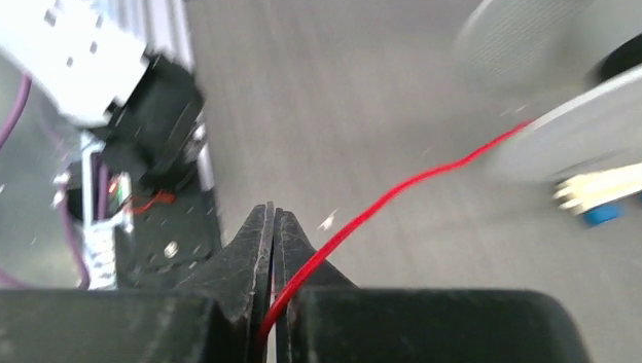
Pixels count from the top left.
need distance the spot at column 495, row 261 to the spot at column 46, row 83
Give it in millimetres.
I'd say 392 mm.
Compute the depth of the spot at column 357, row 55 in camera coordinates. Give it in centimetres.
51.0 cm or so.
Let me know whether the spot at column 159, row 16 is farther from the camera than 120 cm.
no
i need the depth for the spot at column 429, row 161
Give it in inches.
Its depth is about 18.1 in.
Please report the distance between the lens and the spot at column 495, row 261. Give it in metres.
It's roughly 0.421 m from the lens.
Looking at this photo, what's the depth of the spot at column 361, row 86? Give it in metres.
It's about 0.491 m away.
